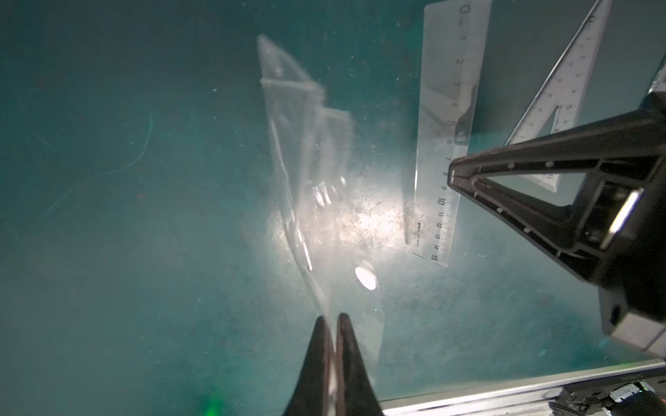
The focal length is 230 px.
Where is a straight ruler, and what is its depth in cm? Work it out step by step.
Pixel: (454, 71)
Edge pixels: (418, 125), (470, 133)
Apparent span = sqrt((470 - 418)^2 + (133 - 125)^2) = 53 px
Physical span ≈ 3.5 cm
Depth = focal length * physical span / apparent span = 230 * 3.5 / 53 = 15.2 cm
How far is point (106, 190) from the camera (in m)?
0.153
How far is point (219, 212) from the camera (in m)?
0.168
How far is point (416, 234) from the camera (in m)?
0.196
